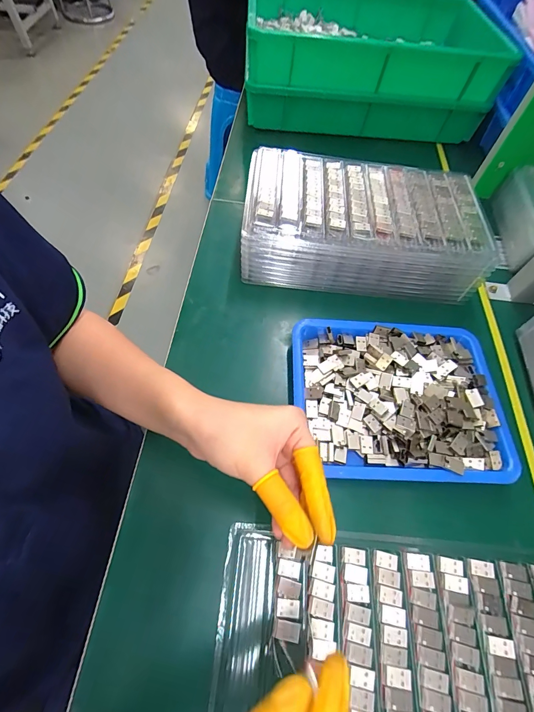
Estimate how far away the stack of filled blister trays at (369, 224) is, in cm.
44.7
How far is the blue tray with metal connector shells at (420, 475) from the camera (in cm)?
35.3
